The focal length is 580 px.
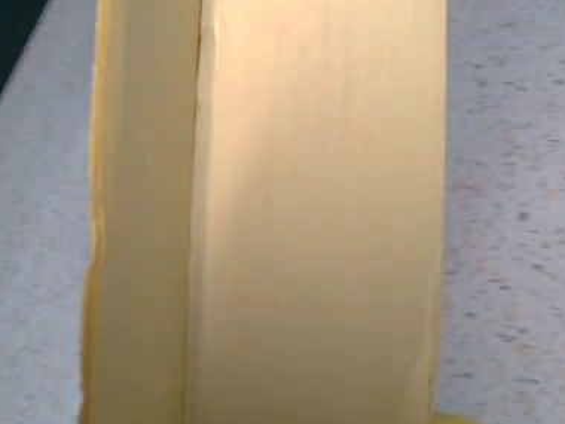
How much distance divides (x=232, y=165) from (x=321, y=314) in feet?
0.081

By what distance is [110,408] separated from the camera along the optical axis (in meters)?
0.062

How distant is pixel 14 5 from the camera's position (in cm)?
56.2

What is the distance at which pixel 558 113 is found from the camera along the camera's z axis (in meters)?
0.244

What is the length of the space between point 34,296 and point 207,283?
378mm

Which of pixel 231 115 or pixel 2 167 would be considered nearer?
pixel 231 115

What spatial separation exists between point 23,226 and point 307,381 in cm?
43.3

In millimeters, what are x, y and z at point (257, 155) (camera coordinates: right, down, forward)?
(-3, -8, 83)

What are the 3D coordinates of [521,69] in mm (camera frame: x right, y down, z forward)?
(108, -65, 262)

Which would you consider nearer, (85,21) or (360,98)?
(360,98)

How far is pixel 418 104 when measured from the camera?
0.087 m

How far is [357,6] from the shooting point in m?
0.087

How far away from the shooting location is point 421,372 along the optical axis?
0.084m

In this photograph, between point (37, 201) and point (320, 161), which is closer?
point (320, 161)

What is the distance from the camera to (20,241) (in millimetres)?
455

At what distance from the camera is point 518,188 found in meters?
0.242

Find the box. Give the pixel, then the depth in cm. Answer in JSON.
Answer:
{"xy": [298, 222], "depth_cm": 8.3}

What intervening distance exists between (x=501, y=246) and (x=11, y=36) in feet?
1.687
